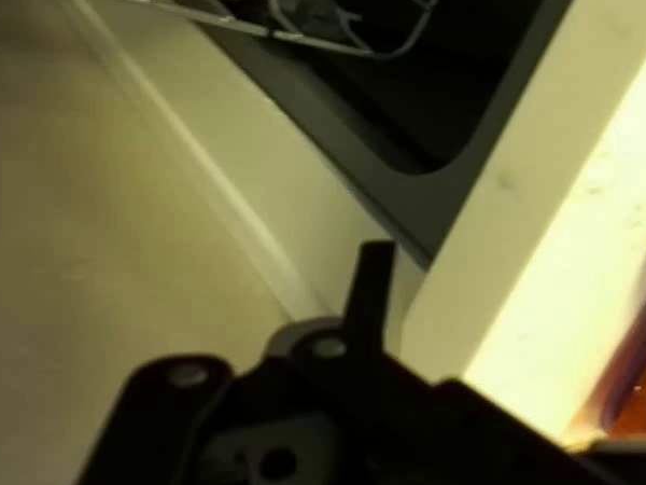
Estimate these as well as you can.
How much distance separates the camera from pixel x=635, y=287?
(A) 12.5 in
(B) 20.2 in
A

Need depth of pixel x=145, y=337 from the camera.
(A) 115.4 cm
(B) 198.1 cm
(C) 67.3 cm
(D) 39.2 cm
D

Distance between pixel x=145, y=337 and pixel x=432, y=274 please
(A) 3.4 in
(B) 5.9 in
B

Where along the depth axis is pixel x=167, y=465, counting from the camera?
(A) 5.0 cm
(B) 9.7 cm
B

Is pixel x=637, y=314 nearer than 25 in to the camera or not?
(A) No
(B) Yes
B

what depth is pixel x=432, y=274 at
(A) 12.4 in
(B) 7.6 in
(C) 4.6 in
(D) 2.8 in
A

